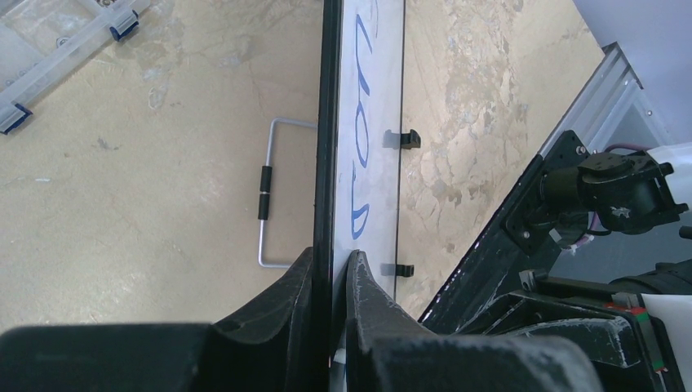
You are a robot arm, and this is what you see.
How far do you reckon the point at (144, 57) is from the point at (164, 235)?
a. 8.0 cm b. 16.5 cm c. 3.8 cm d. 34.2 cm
b. 16.5 cm
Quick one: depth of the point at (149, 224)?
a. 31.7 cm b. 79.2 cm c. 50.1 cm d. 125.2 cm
a. 31.7 cm
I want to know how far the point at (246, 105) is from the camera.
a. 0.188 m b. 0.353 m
b. 0.353 m
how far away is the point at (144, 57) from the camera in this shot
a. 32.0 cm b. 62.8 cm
a. 32.0 cm
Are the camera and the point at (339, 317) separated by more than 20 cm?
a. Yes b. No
b. No
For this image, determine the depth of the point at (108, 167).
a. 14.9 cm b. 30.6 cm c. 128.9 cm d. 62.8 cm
b. 30.6 cm
